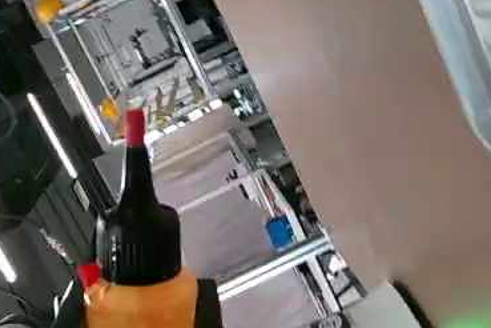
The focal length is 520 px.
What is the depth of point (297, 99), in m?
0.867
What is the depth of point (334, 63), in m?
0.564
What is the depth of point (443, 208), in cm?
45.5
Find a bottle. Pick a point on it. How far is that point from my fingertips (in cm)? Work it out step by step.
Where the fingertips would meet: at (147, 299), depth ≈ 15.6 cm
Bottle: at (140, 306), depth ≈ 12.2 cm
Forward = object depth − fingertip depth = 12.2 − 15.6 = -3.4 cm
Right of the fingertips ≈ 0.0 cm
Down from the fingertips ≈ -1.0 cm
Straight-line distance = √(forward² + right² + down²) = √((-3.4)² + 0.0² + (-1.0)²) = 3.5 cm
